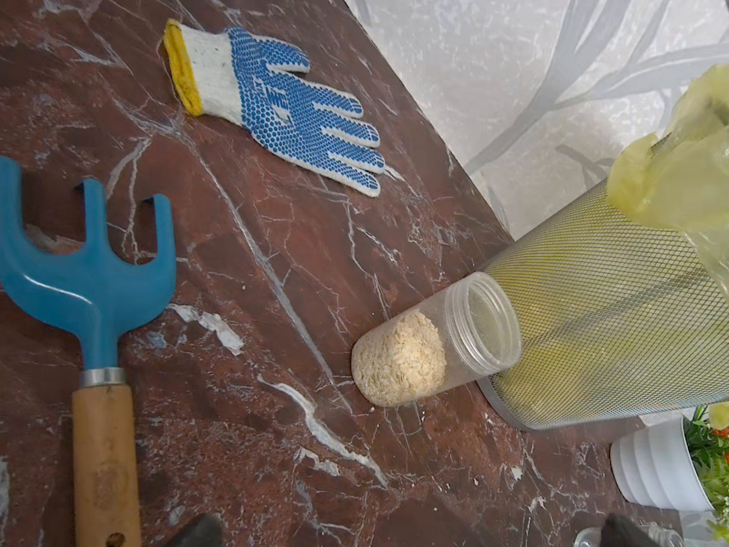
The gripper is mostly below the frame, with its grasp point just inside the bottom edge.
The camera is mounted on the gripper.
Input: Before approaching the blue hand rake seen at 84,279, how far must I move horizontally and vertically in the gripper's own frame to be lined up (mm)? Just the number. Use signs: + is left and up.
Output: [160, 23]
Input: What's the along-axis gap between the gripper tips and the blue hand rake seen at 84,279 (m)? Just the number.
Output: 0.109
